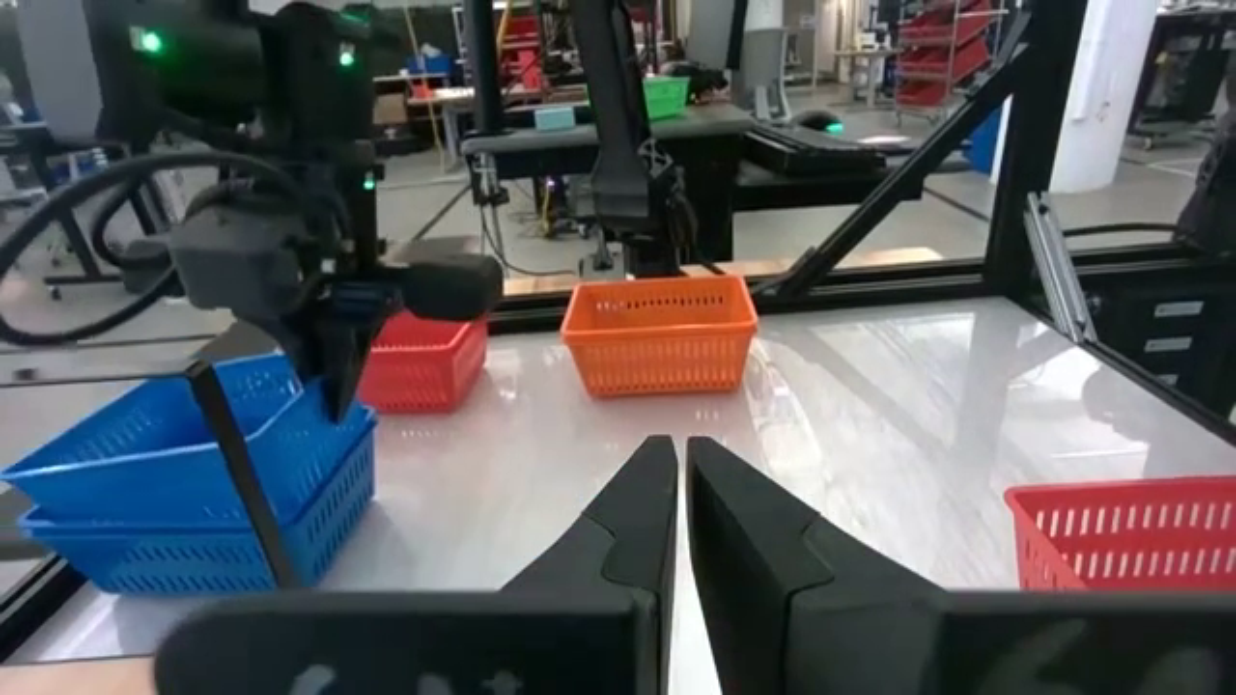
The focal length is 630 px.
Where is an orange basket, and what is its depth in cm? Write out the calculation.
Position in the image: (659, 334)
Opposite edges: (565, 341), (756, 331)
Span in the image = √((756 − 565)² + (341 − 331)²) = 191 px
True span ≈ 14.6 cm
Depth = focal length × true span / span in the image = 630 × 14.6 / 191 = 48.2 cm
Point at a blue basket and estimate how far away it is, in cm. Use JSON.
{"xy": [130, 470], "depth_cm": 29.7}
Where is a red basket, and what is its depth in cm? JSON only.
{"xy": [1113, 537], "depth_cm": 30.0}
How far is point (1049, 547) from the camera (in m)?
0.263
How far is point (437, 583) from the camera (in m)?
0.351
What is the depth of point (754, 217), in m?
1.023
